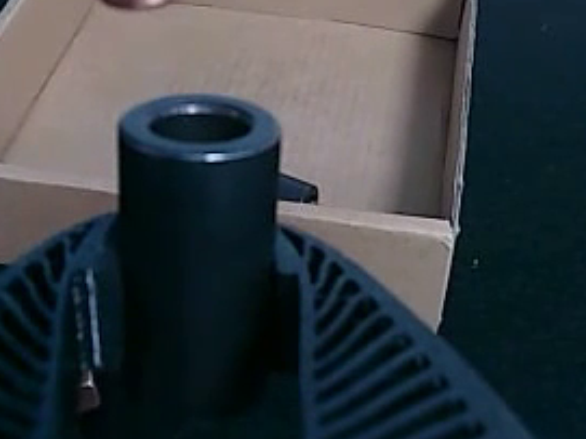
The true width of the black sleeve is 2 cm.
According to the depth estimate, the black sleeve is 11 cm from the camera.
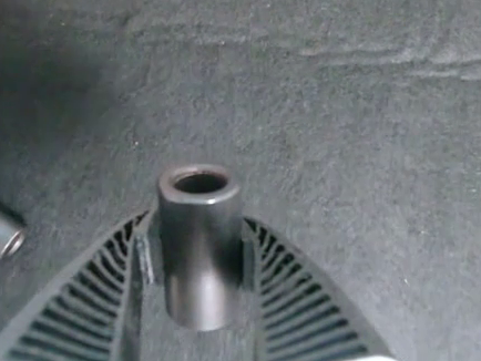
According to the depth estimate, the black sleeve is 12 cm from the camera.
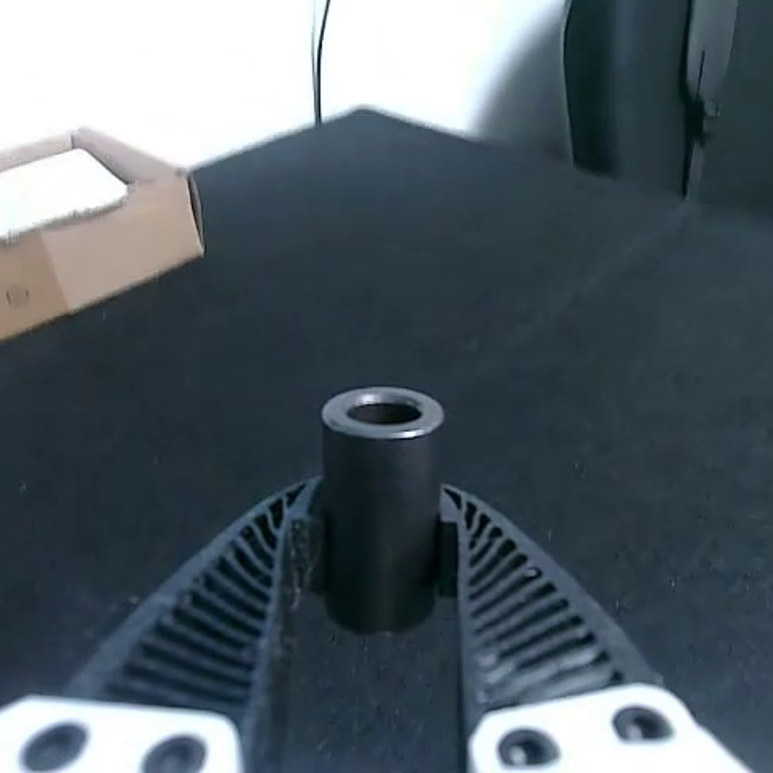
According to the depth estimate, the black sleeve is 11 cm from the camera.
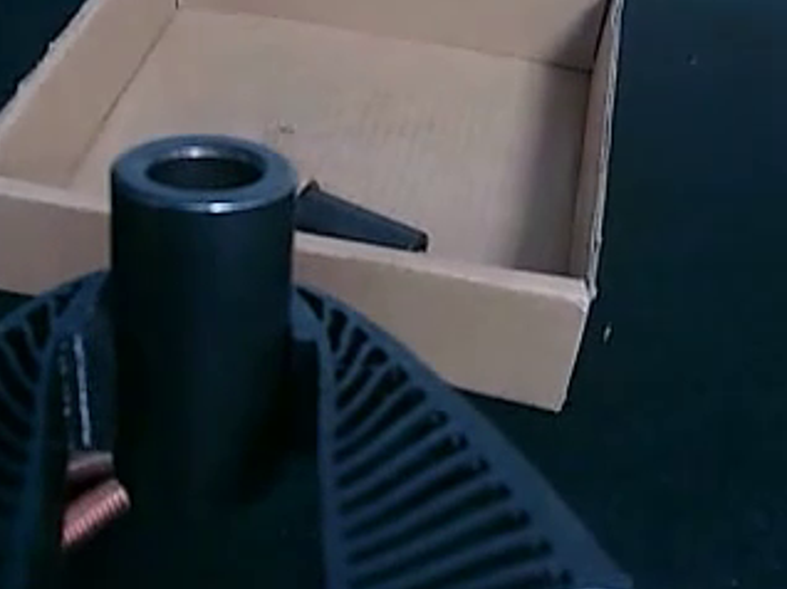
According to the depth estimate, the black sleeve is 11 cm from the camera.
